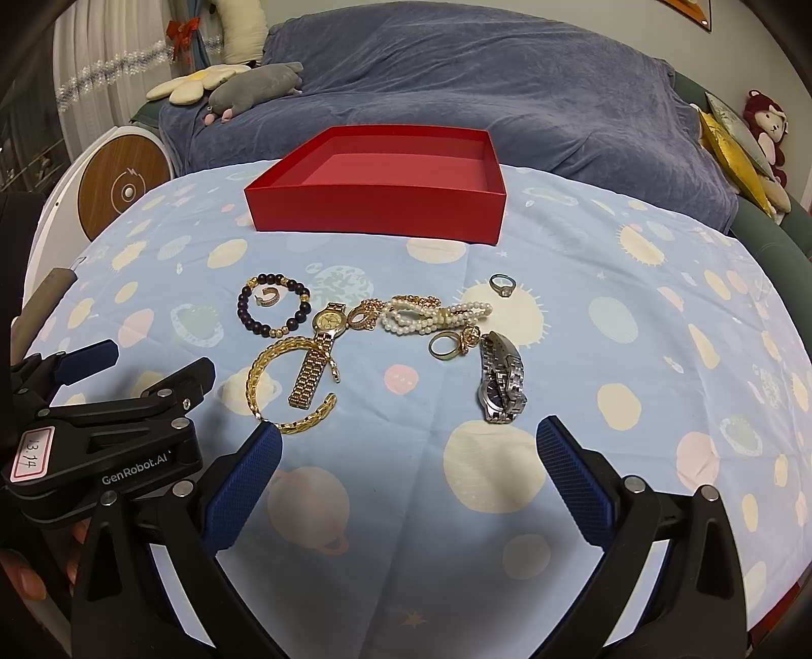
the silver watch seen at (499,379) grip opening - 2.5 centimeters
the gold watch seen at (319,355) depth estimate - 18.5 centimeters
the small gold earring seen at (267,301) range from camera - 21.5 centimeters
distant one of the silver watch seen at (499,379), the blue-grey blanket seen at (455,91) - The blue-grey blanket
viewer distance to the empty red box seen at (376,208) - 25.2 centimeters
